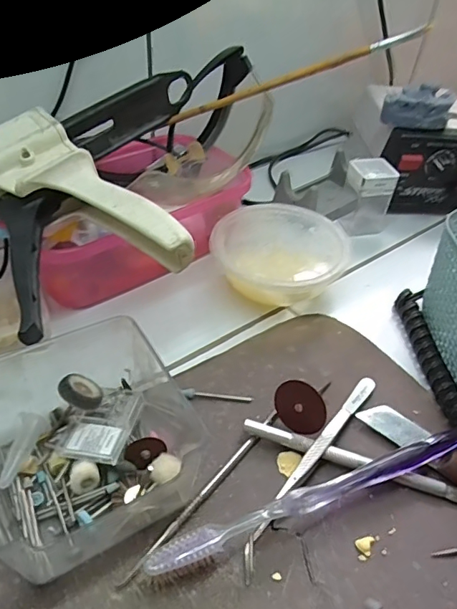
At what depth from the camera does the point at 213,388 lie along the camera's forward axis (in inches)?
12.15

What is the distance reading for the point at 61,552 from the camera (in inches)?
9.07

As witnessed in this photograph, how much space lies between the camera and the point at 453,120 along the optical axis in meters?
0.453

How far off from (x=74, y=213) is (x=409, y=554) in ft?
0.901

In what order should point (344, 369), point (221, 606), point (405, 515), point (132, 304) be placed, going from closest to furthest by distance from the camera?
point (221, 606) → point (405, 515) → point (344, 369) → point (132, 304)

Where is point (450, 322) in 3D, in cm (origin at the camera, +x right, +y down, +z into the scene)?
(14.8, 1.2, 32.1)

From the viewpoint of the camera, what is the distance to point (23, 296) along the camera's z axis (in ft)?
0.842

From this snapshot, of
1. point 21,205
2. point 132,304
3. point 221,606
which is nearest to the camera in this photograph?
point 221,606

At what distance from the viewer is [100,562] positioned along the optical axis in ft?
0.762

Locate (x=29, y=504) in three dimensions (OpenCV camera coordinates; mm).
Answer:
(-100, 101, 242)

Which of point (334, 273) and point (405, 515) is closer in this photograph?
point (405, 515)

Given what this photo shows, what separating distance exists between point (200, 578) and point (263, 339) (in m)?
0.161

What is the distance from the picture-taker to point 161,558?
21.8cm

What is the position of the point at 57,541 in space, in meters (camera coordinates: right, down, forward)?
(-0.083, 0.115, 0.234)

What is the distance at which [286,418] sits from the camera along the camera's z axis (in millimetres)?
292

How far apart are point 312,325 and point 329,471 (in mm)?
117

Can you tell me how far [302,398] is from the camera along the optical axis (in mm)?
284

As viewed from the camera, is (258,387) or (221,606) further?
(258,387)

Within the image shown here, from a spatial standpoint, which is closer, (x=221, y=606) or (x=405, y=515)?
(x=221, y=606)

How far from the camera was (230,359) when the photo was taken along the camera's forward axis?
1.078ft

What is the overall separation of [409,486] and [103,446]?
0.557 ft

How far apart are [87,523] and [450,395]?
227mm
